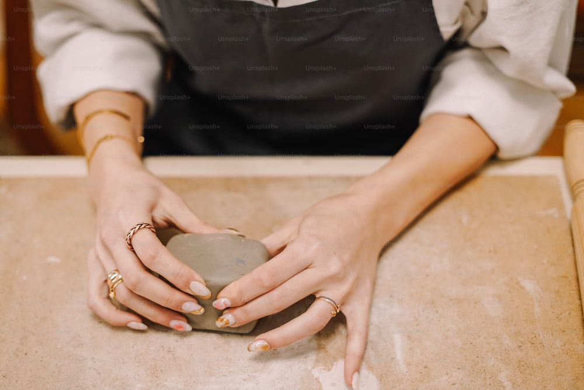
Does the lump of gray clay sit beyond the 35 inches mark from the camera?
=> No.
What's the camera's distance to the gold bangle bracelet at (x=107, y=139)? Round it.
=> About 25 inches.
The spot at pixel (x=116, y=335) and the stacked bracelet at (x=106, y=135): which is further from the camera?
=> The stacked bracelet at (x=106, y=135).
